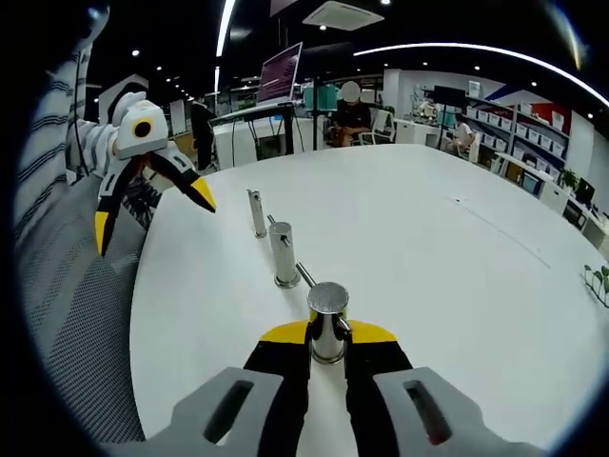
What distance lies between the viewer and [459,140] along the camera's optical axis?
282.3 centimetres

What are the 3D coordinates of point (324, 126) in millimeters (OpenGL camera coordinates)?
(67, 1200, -2050)

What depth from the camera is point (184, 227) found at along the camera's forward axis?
28.7 centimetres

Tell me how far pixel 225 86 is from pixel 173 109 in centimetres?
159.4

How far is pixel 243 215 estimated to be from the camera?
0.309 metres

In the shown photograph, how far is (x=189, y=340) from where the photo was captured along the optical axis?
136 mm

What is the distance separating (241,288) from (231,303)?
0.83 inches

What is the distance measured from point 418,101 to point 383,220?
587.8cm

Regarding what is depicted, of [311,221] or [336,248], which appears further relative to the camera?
[311,221]

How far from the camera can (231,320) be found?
0.524ft

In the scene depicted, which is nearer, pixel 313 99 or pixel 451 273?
pixel 451 273

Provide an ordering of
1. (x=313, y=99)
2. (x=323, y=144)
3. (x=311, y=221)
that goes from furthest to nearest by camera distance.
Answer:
1. (x=323, y=144)
2. (x=313, y=99)
3. (x=311, y=221)

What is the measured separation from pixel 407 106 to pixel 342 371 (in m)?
6.145

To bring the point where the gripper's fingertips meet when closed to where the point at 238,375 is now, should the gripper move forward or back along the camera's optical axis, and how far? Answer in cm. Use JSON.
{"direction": "back", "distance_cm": 7.3}

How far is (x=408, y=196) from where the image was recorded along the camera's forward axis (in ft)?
1.189

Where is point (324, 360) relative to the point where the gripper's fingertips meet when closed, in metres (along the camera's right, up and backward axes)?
(0.000, -0.032, -0.001)

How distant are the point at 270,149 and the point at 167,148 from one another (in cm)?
216.8

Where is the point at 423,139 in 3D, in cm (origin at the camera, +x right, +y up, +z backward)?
(182.0, 160.3, -286.1)

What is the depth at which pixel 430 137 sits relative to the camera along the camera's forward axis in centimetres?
295.6

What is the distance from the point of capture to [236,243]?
0.824ft

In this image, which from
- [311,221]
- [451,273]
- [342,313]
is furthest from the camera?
[311,221]

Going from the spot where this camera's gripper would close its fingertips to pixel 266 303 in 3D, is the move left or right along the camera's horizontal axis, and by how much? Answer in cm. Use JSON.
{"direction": "left", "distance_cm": 5.2}

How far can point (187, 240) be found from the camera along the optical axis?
0.844ft

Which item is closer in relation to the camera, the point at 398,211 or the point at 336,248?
the point at 336,248

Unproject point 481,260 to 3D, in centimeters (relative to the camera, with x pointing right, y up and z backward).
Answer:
(22.8, -3.9, -21.0)

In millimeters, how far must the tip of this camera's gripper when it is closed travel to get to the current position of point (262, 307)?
74

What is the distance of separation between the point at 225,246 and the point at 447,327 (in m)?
0.273
